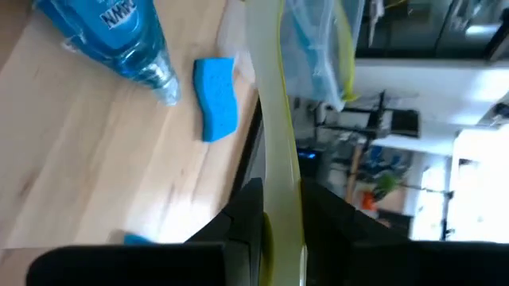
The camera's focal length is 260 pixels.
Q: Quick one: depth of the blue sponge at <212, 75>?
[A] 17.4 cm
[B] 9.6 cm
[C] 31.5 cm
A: C
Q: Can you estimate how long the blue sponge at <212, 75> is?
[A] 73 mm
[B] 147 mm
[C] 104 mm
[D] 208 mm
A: C
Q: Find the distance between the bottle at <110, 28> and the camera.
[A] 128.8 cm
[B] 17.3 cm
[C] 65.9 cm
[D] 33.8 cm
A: B
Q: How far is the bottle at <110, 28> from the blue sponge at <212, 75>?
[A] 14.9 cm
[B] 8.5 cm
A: A
